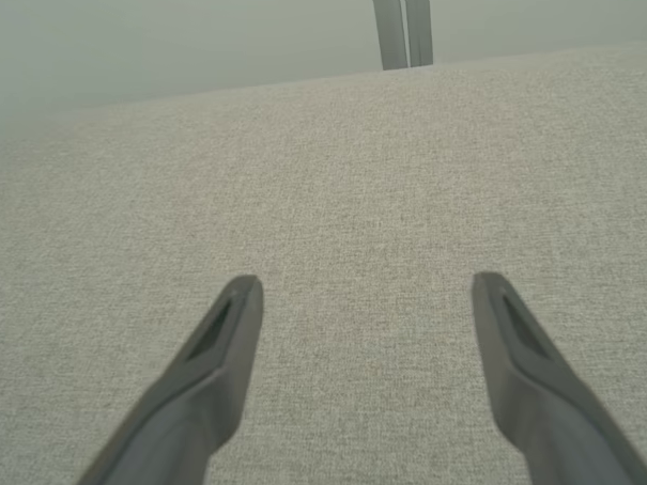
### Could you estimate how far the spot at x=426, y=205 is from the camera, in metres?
about 0.295 metres

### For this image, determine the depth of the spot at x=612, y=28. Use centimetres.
about 68.2 centimetres

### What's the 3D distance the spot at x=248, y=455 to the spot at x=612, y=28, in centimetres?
about 73.2 centimetres

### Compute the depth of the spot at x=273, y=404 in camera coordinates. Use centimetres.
about 22.4 centimetres

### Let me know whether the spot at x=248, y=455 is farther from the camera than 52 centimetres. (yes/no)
no

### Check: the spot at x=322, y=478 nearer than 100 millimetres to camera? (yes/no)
no

